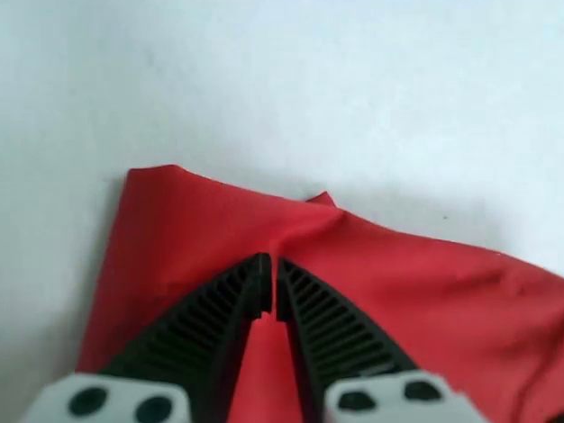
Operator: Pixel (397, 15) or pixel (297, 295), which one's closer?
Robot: Pixel (297, 295)
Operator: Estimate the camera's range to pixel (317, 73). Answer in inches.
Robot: 5.9 inches
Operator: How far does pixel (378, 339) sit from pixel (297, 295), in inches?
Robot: 1.0 inches
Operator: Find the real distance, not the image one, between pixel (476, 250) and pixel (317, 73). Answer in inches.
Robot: 3.5 inches
